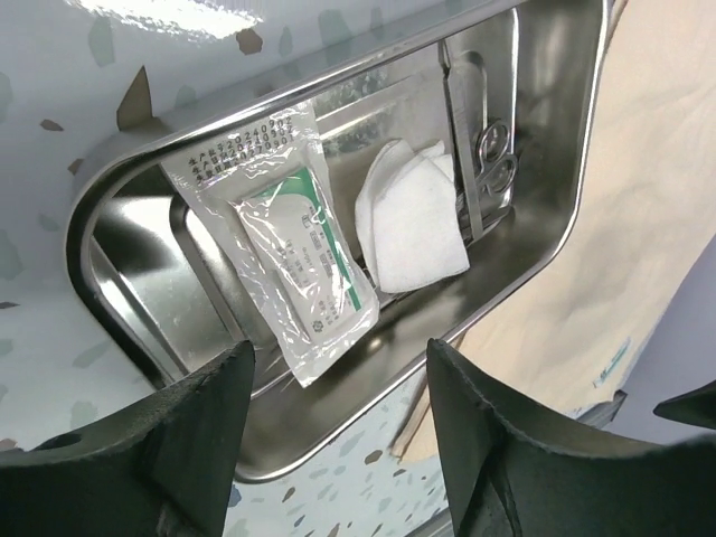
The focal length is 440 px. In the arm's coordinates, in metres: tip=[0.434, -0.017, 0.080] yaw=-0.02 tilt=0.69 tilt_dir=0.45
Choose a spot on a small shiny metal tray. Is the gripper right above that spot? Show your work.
Small shiny metal tray: at (150, 273)
Spot straight below the gripper: (269, 275)
Offset right in the image ≈ -0.043 m
Offset up in the image ≈ 0.013 m
Image right, in the arm's axes = (cos(yaw), sin(yaw)) = (cos(-0.02), sin(-0.02)) = (1.000, -0.020)
Image up, in the arm's axes = (-sin(yaw), cos(yaw)) = (0.020, 1.000)
Move = offset right × image right + offset up × image up = -0.043 × (1.000, -0.020) + 0.013 × (0.020, 1.000) = (-0.043, 0.014) m
Goal = tip + move = (0.434, -0.017) + (-0.043, 0.014) = (0.391, -0.003) m
Length of the move = √((-0.043)² + 0.014²) = 0.045 m
Lined up (within 0.02 m)? 0.045 ≥ 0.02, so no
